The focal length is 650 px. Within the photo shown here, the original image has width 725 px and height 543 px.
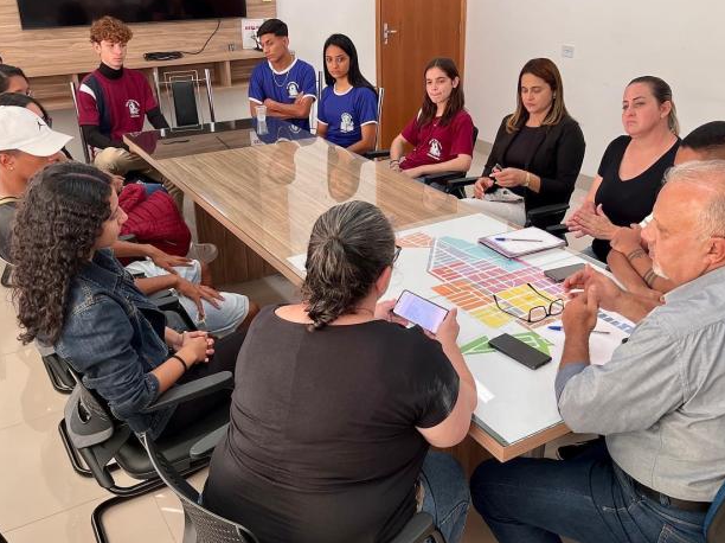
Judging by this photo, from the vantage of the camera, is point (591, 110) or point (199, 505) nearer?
point (199, 505)

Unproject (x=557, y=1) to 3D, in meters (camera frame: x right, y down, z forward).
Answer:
(1.56, -2.15, 5.08)

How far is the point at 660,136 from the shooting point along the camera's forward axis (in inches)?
101

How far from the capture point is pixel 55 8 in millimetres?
4416

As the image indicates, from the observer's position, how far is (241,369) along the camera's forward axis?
4.30ft

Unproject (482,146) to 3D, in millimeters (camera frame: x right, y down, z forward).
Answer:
(1175, -1221, 6257)

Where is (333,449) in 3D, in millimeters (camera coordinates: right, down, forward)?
(-52, 325, 1193)

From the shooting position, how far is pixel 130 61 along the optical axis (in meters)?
4.63

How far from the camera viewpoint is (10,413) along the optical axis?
8.96 ft

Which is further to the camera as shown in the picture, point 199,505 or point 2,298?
point 2,298

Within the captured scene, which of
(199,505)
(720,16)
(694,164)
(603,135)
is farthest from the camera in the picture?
(603,135)

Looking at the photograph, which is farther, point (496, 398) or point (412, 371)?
point (496, 398)

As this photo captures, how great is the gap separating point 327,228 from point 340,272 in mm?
115

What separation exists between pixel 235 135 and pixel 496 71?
293cm

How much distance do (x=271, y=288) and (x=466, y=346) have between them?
2.22 meters

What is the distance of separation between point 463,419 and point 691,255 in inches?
22.7

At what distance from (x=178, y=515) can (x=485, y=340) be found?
4.18 feet

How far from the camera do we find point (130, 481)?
92.7 inches

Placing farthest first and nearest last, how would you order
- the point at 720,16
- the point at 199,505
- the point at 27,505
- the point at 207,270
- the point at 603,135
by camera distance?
the point at 603,135
the point at 720,16
the point at 207,270
the point at 27,505
the point at 199,505

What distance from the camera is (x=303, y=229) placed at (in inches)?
97.8

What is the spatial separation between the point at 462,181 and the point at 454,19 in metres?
3.42

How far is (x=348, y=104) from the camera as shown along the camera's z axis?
403cm

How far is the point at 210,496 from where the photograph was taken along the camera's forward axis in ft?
4.48
